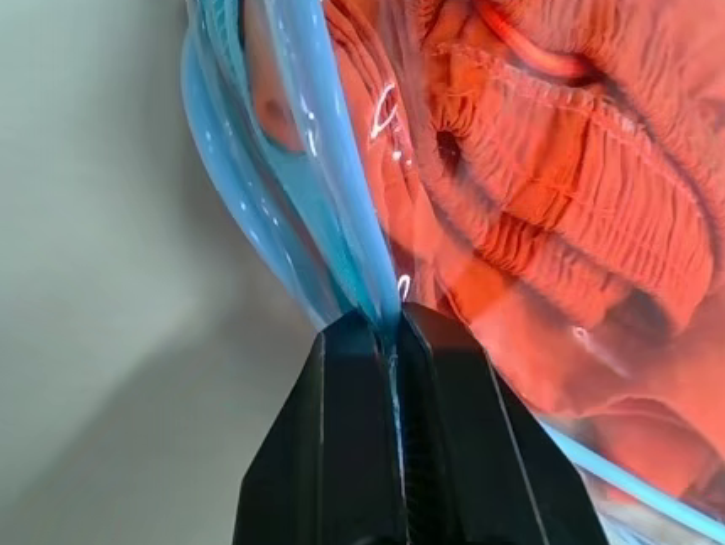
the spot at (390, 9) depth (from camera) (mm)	111
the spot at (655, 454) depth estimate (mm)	133
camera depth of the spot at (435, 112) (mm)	114
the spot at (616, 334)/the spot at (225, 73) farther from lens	spot at (616, 334)
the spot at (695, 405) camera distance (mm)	134
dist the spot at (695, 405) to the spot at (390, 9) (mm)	96
